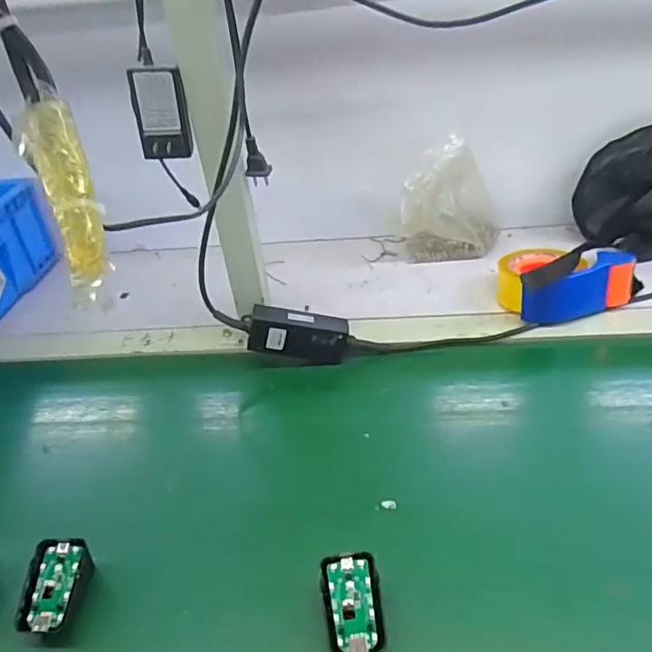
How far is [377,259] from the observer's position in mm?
847

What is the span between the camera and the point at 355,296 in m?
0.77

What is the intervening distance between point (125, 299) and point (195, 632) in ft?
1.71

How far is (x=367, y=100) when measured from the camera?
0.91m

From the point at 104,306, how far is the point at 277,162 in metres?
0.35

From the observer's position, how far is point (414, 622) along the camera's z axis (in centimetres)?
54.0

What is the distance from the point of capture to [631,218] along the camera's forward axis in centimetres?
79.1

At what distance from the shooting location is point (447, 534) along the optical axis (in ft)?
1.87

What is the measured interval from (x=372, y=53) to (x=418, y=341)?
0.50m

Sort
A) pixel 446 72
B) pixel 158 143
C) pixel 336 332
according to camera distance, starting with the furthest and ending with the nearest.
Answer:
pixel 446 72 → pixel 336 332 → pixel 158 143

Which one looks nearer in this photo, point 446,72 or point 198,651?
point 198,651

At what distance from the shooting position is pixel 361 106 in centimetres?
91.5

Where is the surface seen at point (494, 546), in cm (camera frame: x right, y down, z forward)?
(18.0, 23.5, 57.6)

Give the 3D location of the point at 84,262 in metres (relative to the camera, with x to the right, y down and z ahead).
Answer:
(-0.087, -0.023, 0.194)

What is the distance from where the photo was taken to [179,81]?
511mm

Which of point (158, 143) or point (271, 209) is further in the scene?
point (271, 209)

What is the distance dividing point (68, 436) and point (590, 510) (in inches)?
22.52

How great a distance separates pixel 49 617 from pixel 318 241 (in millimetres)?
653

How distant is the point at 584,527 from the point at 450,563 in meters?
0.15

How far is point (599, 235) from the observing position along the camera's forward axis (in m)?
0.81

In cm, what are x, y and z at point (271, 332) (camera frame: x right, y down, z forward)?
(-6.3, 0.8, 62.3)

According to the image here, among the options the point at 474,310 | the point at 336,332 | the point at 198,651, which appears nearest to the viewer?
the point at 198,651

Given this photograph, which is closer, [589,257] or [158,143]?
[158,143]
